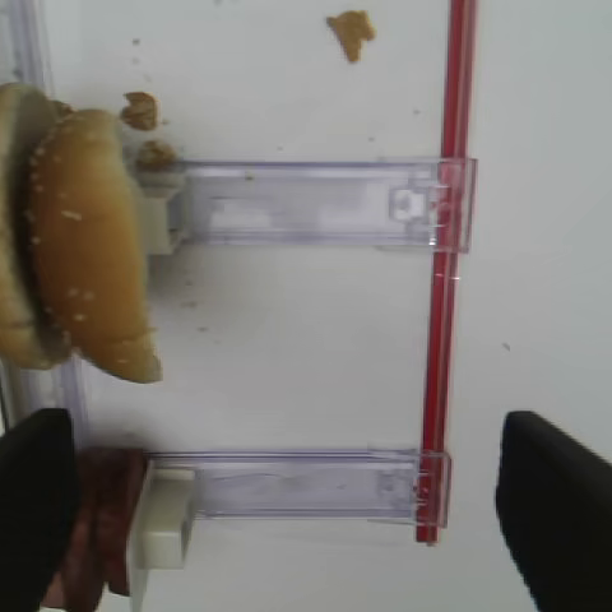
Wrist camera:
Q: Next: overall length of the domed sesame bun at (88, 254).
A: around 74 millimeters
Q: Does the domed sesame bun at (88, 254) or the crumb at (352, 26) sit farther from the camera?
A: The crumb is the more distant one.
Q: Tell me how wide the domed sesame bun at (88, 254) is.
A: It measures about 30 millimeters.
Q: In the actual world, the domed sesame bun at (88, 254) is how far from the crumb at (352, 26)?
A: Somewhere around 136 millimeters.
